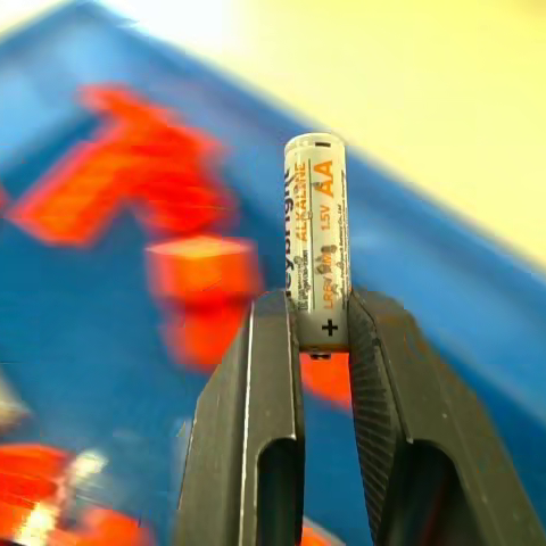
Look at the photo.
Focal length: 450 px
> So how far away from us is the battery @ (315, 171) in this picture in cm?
around 10.1cm
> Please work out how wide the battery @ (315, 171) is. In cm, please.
around 1.3cm
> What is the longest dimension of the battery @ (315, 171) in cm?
around 5.1cm
